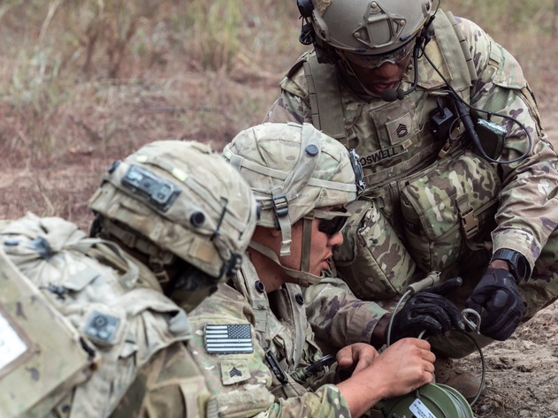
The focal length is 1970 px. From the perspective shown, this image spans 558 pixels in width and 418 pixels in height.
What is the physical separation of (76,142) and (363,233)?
580 centimetres

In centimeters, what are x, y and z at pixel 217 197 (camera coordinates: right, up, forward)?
(-16, 3, 510)

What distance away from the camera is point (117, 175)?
5.03 meters

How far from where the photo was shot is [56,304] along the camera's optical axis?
4681 mm

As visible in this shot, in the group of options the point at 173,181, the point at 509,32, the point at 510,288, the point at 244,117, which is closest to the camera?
the point at 173,181

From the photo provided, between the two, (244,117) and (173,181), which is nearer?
(173,181)

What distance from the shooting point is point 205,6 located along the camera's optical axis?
692 inches

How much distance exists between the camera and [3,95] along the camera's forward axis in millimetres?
14266

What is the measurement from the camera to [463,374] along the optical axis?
8.43 meters

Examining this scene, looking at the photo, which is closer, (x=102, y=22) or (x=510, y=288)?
(x=510, y=288)

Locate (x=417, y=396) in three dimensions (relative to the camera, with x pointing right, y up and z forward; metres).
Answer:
(0.48, -0.65, 6.87)

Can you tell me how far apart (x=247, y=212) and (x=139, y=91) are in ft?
34.5

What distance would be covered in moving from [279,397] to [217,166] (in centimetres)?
154

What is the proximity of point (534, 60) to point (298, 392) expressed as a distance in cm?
1119

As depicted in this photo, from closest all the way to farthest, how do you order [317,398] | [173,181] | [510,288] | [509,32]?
1. [173,181]
2. [317,398]
3. [510,288]
4. [509,32]

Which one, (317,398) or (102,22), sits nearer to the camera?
(317,398)

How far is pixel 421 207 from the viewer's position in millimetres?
8317

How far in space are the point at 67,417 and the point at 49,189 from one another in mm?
7721

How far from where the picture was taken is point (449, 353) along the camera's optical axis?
27.7ft

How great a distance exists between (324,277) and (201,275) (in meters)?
3.18

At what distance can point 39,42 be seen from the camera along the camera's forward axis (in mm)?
15569

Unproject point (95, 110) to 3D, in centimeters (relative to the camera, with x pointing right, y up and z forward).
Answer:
(-137, 73, 1478)

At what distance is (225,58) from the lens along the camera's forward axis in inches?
655
